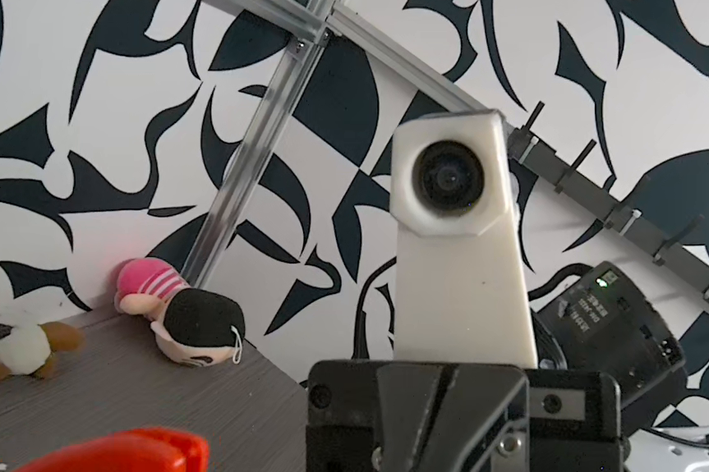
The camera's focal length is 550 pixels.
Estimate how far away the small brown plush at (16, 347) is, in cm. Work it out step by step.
Actual size ≈ 6.0 cm
Endpoints: (14, 313), (19, 373)
Size in pixels = √((19 - 14)² + (373 - 313)²) = 60 px
Depth = focal length × actual size / size in pixels = 550 × 6.0 / 60 = 55.0 cm
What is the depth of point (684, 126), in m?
0.694
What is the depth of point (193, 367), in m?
0.728
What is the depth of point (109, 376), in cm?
62.9
